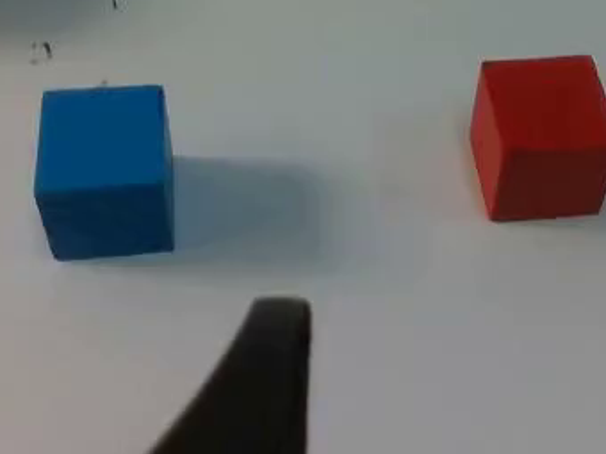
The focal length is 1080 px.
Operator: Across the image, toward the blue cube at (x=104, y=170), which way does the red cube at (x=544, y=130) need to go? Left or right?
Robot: left
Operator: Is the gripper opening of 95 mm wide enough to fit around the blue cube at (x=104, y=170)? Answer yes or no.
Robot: yes
